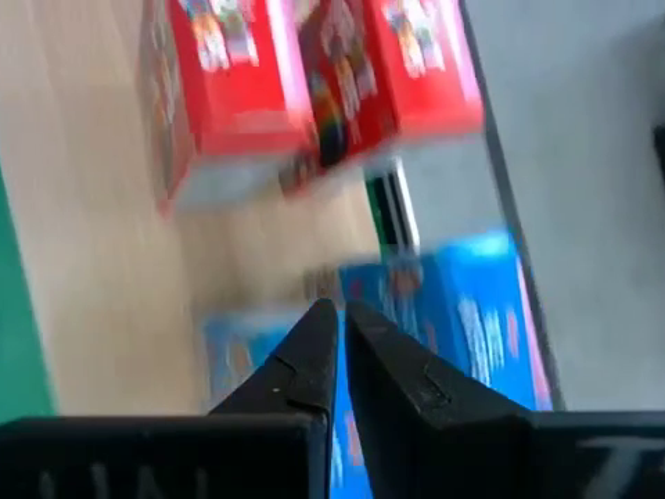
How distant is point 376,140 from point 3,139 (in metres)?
0.18

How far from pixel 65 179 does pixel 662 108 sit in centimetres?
265.4

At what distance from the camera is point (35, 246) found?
0.680 ft

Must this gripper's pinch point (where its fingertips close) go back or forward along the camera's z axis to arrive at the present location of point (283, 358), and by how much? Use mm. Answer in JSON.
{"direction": "back", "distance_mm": 35}

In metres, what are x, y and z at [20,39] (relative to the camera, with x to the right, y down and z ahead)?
(-0.154, -0.104, 0.212)

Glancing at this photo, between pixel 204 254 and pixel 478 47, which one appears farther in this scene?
pixel 478 47

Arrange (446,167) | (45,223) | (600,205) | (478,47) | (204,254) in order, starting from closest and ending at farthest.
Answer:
1. (45,223)
2. (204,254)
3. (446,167)
4. (478,47)
5. (600,205)

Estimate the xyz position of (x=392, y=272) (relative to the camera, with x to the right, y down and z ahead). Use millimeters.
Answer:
(24, 9, 188)

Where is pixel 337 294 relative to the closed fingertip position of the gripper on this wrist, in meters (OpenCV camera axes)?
(-0.002, 0.005, 0.125)

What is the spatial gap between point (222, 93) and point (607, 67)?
7.880 feet

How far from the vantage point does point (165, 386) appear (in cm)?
22.7

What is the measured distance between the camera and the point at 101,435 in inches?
1.33

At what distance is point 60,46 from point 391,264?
0.650 ft

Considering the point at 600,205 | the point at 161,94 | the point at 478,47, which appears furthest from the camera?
the point at 600,205

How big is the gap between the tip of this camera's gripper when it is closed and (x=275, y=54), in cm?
8.3

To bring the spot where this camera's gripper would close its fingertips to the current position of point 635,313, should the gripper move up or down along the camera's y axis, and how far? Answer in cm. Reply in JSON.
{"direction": "down", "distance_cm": 25.1}

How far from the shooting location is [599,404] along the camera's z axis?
1807 mm

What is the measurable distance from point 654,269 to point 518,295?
2292mm

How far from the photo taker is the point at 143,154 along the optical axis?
23.3cm

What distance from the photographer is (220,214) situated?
0.25 m

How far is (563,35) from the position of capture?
76.42 inches

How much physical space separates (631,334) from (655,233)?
486 mm

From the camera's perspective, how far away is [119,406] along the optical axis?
0.22 m

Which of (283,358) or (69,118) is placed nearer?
(283,358)

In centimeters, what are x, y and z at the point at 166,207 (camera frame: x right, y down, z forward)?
(-8.4, -2.1, 22.5)

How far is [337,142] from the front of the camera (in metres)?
0.20

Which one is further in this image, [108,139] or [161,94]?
[108,139]
